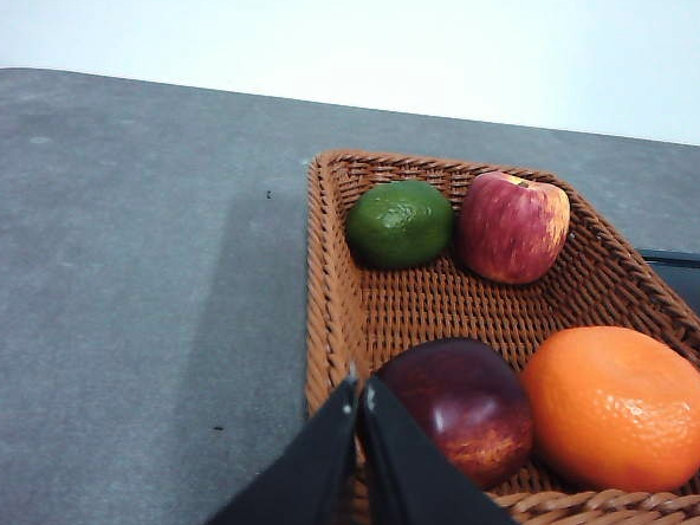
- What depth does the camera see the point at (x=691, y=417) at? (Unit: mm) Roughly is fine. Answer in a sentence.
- The distance between the lens and the point at (x=691, y=417) is 203 mm.
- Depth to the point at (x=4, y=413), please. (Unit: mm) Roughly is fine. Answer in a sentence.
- The point at (x=4, y=413) is at a depth of 248 mm.
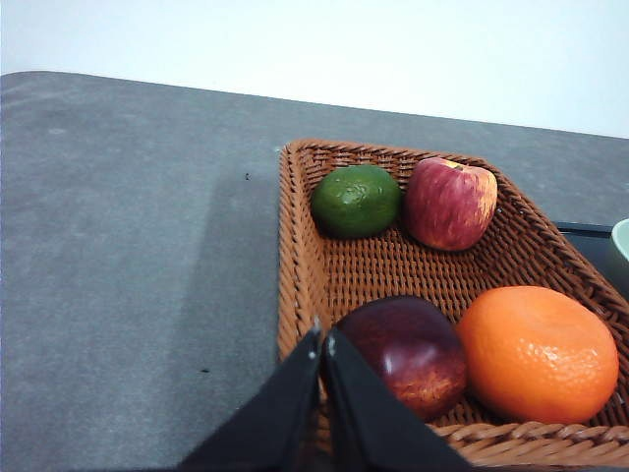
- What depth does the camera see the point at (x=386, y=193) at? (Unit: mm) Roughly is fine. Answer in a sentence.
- The distance between the lens and the point at (x=386, y=193) is 349 mm.
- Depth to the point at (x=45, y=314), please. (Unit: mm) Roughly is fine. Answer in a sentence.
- The point at (x=45, y=314) is at a depth of 272 mm.
